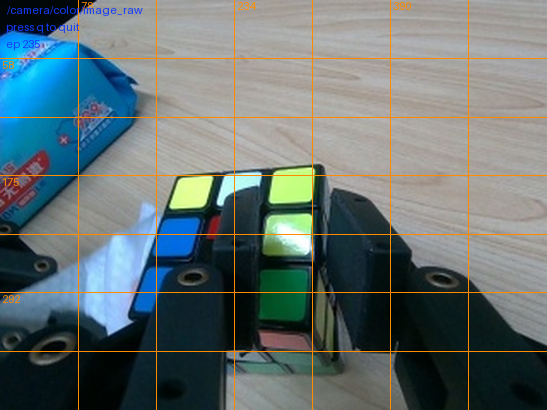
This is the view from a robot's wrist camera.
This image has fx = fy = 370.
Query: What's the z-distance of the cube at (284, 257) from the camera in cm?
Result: 9.0 cm.
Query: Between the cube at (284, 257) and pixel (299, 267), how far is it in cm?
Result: 0.5 cm.
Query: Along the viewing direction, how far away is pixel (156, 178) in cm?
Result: 22.9 cm.
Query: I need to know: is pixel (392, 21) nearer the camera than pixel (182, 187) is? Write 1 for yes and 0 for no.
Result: 0
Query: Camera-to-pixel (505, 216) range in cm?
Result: 15.8 cm.
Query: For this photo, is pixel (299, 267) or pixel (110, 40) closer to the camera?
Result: Pixel (299, 267).
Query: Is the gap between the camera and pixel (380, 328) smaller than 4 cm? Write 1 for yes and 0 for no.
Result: 0
